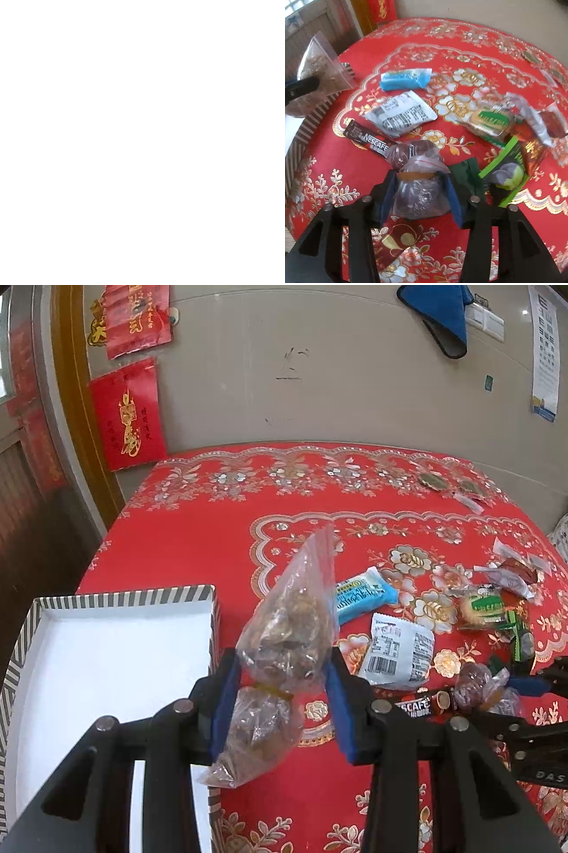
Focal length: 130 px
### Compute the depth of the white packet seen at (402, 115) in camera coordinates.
I'd estimate 6.2in.

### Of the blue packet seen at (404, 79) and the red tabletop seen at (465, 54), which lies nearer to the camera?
The blue packet is the nearer one.

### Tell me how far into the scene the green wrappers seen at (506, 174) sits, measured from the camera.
The camera is 4.2in from the green wrappers seen at (506, 174).

